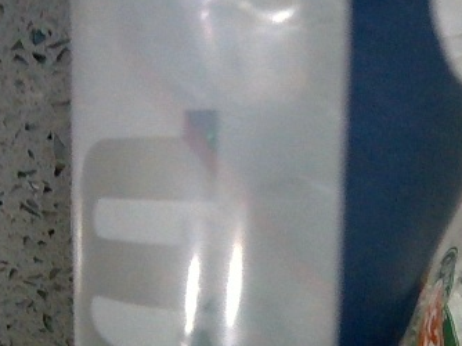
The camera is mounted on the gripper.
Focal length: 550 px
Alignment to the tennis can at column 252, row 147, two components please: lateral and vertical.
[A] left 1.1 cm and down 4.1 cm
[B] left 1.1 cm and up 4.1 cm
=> B
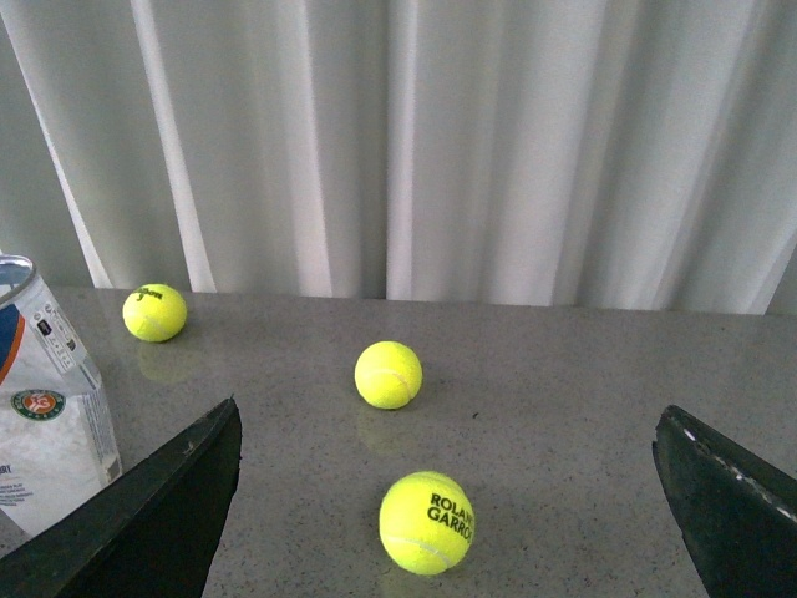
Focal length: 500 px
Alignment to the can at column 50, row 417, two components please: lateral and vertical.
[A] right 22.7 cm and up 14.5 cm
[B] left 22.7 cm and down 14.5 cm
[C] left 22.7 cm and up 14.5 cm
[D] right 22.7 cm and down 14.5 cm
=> B
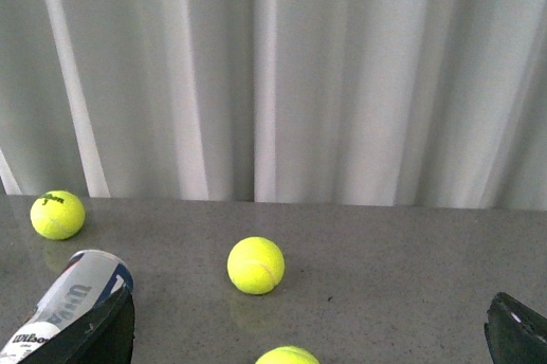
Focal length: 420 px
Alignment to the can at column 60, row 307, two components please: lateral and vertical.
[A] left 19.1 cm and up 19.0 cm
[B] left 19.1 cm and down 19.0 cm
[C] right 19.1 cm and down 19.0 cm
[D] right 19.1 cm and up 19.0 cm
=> B
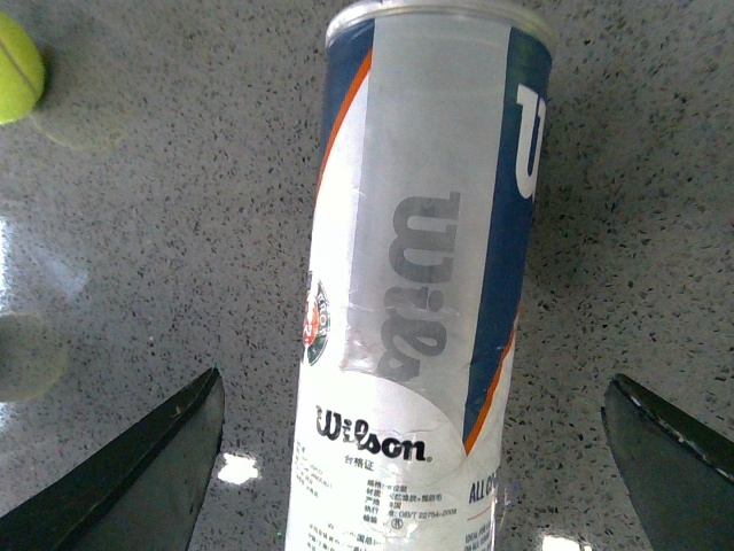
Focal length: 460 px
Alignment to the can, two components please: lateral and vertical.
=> right 0.5 cm and up 0.8 cm
